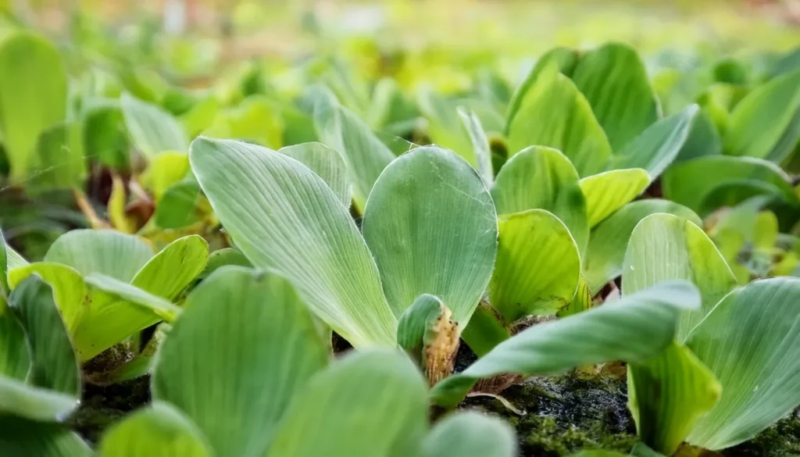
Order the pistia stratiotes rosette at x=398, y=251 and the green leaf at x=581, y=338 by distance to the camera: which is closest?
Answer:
The green leaf
